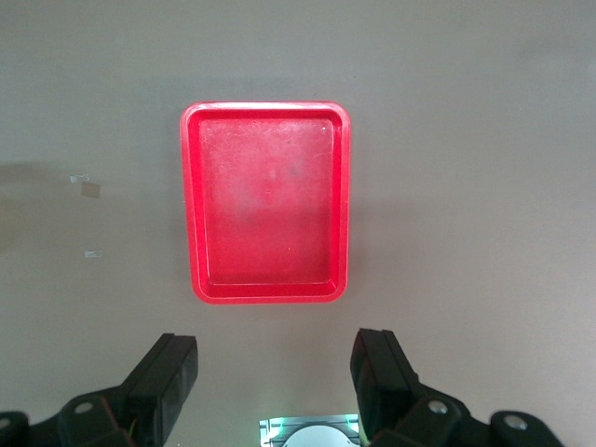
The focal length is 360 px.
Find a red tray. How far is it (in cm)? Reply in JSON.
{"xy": [265, 165], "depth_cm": 59.6}
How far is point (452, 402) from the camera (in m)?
0.147
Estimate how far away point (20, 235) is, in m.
0.612
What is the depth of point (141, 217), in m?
0.611
